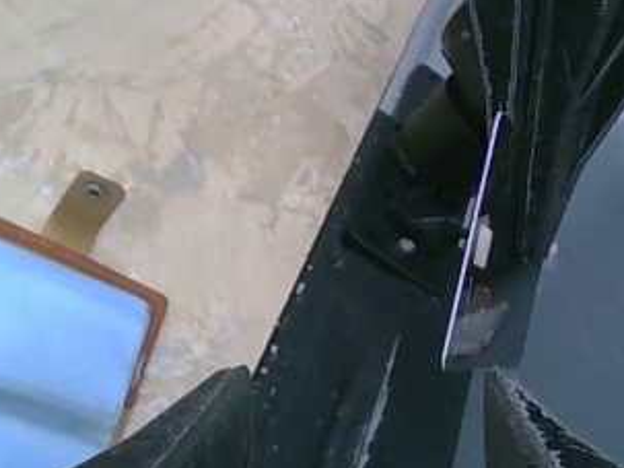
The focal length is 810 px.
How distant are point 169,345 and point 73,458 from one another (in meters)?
0.074

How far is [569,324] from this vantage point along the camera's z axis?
0.521 meters

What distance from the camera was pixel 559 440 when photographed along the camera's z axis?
103mm

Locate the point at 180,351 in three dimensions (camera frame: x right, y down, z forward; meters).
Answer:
(-0.058, 0.053, 0.369)

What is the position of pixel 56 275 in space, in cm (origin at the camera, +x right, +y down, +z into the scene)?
(-10.5, 1.7, 34.7)

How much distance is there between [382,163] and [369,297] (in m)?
0.102

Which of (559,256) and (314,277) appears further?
(559,256)

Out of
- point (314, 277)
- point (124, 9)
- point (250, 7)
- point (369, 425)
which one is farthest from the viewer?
point (250, 7)

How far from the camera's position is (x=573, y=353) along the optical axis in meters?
0.505

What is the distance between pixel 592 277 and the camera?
0.565 meters

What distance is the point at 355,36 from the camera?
1.918 feet

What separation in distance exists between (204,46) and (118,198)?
170mm

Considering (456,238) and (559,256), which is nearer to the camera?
(456,238)

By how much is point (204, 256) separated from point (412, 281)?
12.6 centimetres

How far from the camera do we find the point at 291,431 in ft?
1.218

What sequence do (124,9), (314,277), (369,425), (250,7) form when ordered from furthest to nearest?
1. (250,7)
2. (124,9)
3. (314,277)
4. (369,425)

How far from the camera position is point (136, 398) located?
1.131ft

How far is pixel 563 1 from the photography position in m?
0.166

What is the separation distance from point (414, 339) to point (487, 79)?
275mm

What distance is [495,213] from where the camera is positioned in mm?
192

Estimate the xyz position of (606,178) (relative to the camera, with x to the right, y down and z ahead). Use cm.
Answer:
(25.0, -4.7, 65.9)

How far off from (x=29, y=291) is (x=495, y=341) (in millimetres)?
216

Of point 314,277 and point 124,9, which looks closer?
point 314,277
